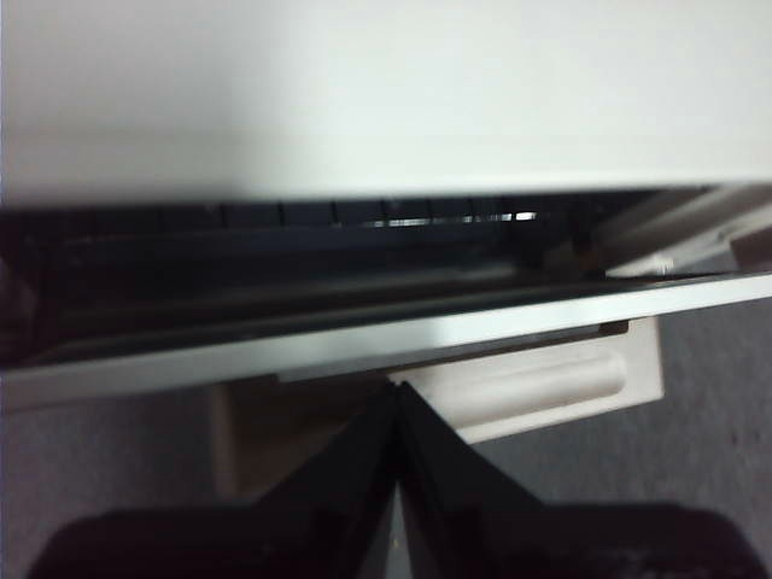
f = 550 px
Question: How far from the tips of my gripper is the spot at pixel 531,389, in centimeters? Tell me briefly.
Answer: Around 7.0 centimetres to the spot at pixel 531,389.

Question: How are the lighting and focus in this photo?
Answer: The photo is somewhat blurry, with bright pale surfaces at the top and dark shadows below.

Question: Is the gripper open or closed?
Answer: Closed, or nearly so

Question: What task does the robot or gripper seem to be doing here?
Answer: It seems to be opening or closing a drawer.

